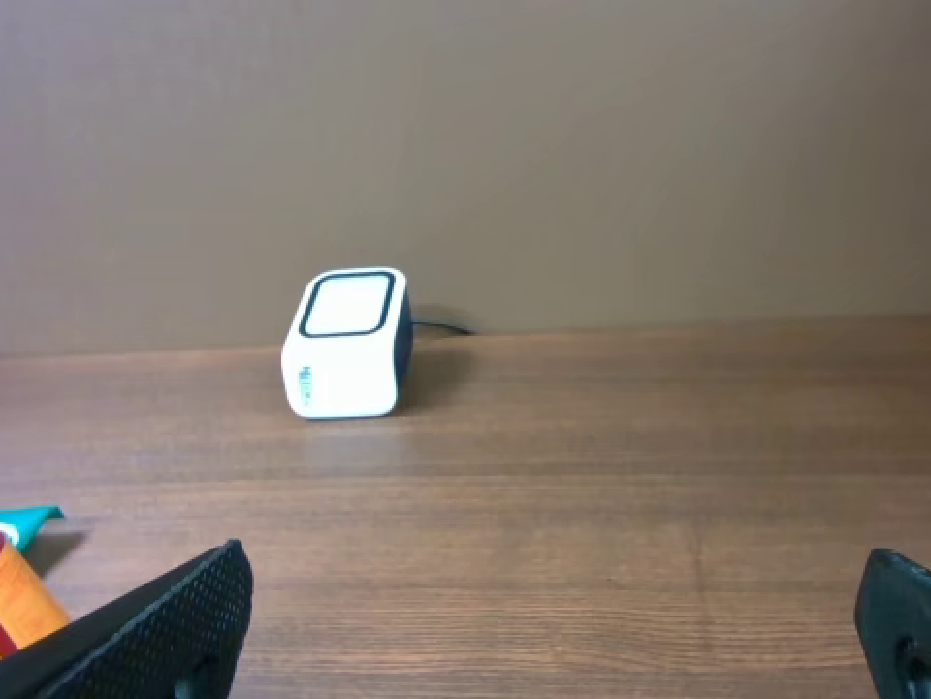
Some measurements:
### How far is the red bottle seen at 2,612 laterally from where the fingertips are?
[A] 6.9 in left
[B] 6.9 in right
A

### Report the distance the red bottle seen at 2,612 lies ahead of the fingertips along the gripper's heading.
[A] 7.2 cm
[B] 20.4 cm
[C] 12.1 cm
A

